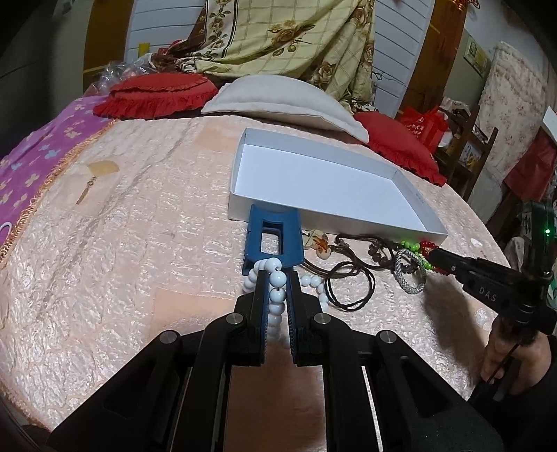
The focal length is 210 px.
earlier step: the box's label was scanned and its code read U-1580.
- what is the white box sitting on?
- the pale bedspread
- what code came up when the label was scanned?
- U-1580
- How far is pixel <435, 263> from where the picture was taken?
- 7.5 inches
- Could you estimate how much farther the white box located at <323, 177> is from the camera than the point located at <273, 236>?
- 4.8 inches
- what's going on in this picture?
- a gripper is reaching over a bed with a white box, some bracelet-like loops and beads on it, and pillows at the back.
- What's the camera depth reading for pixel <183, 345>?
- 2.6 inches
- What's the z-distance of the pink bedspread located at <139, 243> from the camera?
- 6.6 inches
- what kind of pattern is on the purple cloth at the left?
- a floral-looking print
